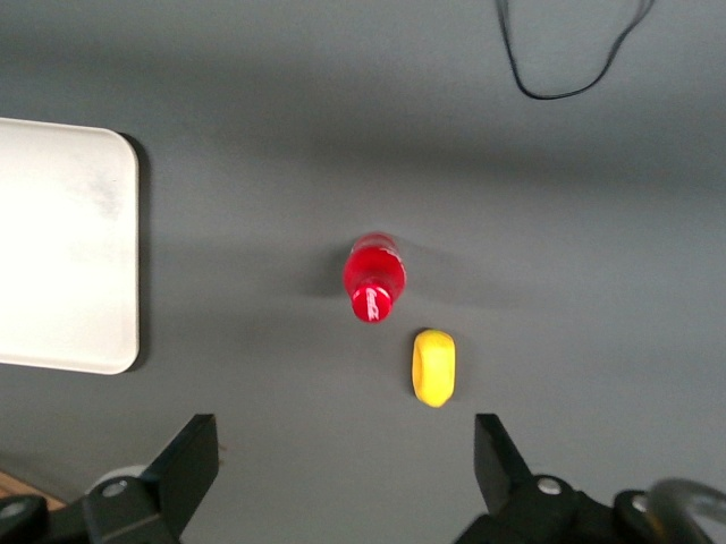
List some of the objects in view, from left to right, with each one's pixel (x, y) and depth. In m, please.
1. white tray: [69, 239]; 0.469 m
2. red bottle: [373, 274]; 0.310 m
3. yellow block: [433, 354]; 0.441 m

